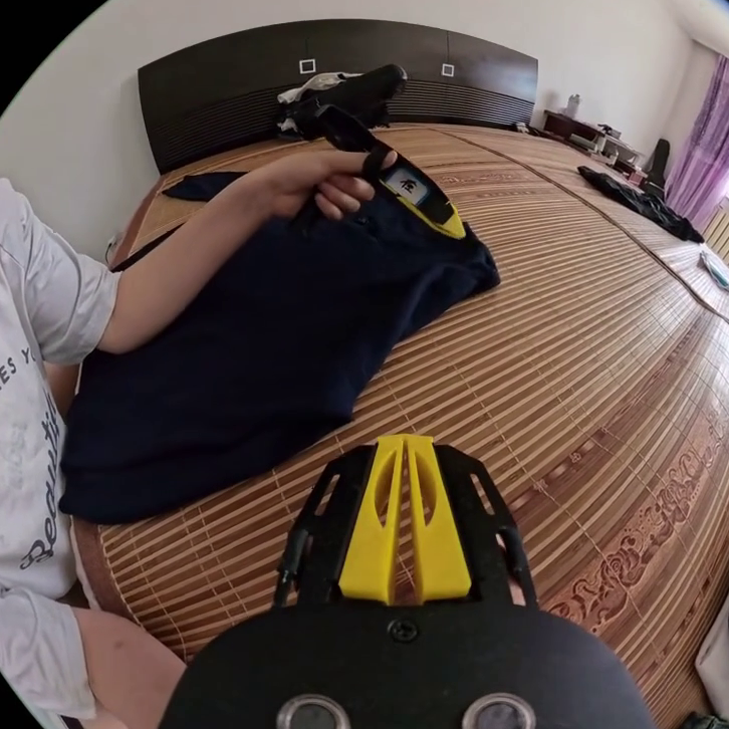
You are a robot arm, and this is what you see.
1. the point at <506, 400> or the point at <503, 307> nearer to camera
point at <506, 400>
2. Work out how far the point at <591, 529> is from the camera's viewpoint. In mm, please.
155
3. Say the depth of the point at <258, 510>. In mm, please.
219
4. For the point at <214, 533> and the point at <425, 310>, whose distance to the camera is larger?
point at <425, 310>
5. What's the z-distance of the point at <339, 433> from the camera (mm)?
256
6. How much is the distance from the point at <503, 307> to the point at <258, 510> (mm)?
358
